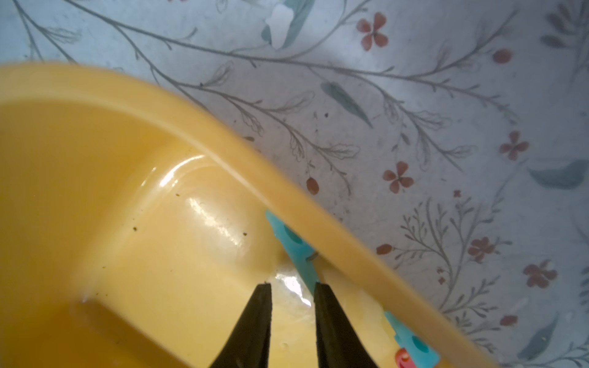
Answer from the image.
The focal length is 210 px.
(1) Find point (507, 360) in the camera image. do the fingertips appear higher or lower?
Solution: The fingertips are higher in the camera image.
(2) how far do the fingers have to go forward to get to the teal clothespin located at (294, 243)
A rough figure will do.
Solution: Looking down the gripper's axis, the fingertips are behind the teal clothespin located at (294, 243) by 1 centimeter.
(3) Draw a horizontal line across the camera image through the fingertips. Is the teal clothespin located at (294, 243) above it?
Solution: Yes.
